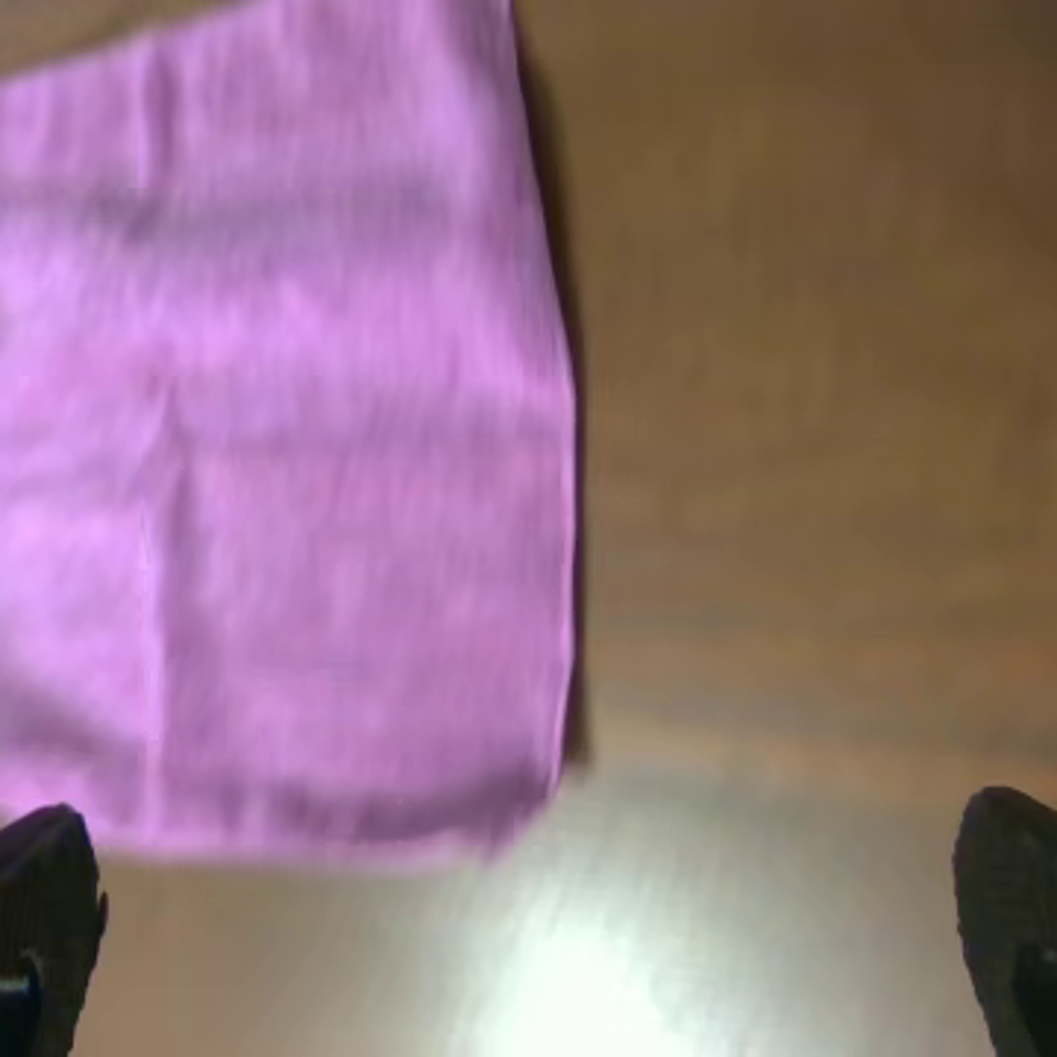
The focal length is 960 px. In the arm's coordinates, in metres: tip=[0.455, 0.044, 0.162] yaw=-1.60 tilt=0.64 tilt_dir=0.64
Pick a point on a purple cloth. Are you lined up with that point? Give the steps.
Purple cloth: pixel (230, 632)
Where the gripper would land if it went straight down: (783, 695)
Error right in the picture ≈ -0.184 m
Error up in the picture ≈ 0.012 m
Picture right, in the arm's axes = (cos(yaw), sin(yaw)) = (cos(-1.60), sin(-1.60)) = (-0.029, -1.000)
Picture up, in the arm's axes = (-sin(yaw), cos(yaw)) = (1.000, -0.029)
Move = error right · picture right + error up · picture up = -0.184 · (-0.029, -1.000) + 0.012 · (1.000, -0.029) = (0.017, 0.184) m
Target = tip + move = (0.455, 0.044) + (0.017, 0.184) = (0.472, 0.228) m
Distance to move = √(0.017² + 0.184²) = 0.185 m
Lined up (within 0.02 m)? 0.185 ≥ 0.02, so no
